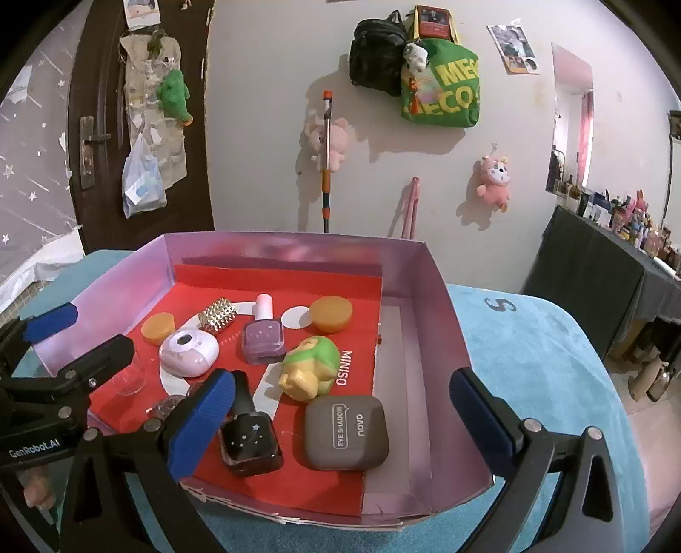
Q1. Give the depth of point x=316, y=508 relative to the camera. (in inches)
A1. 4.1 inches

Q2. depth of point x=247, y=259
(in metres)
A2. 0.272 metres

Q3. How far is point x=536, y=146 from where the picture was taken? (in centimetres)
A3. 81.9 centimetres

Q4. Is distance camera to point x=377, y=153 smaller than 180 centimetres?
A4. Yes

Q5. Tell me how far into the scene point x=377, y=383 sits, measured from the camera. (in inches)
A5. 7.4 inches

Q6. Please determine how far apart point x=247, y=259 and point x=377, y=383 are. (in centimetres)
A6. 18.8 centimetres

